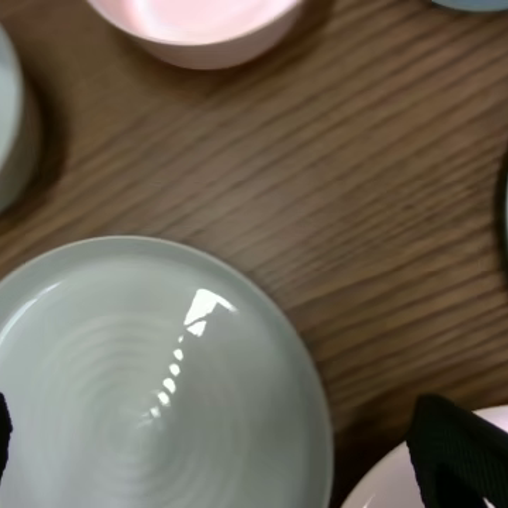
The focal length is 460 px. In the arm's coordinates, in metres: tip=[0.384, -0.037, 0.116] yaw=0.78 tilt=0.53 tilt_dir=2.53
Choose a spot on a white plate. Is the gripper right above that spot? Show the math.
White plate: pixel (141, 354)
Going straight down, the gripper lands at: (230, 349)
Gap right in the picture ≈ -0.045 m
Gap up in the picture ≈ -0.004 m
Picture right, in the arm's axes = (cos(yaw), sin(yaw)) = (cos(0.78), sin(0.78)) = (0.711, 0.703)
Picture up, in the arm's axes = (-sin(yaw), cos(yaw)) = (-0.703, 0.711)
Move = gap right × picture right + gap up × picture up = -0.045 × (0.711, 0.703) + (-0.004) × (-0.703, 0.711) = (-0.029, -0.034) m
New position = tip + move = (0.384, -0.037) + (-0.029, -0.034) = (0.355, -0.071) m
Distance to move = √((-0.029)² + (-0.034)²) = 0.045 m
Lined up (within 0.02 m)? 0.045 ≥ 0.02, so no
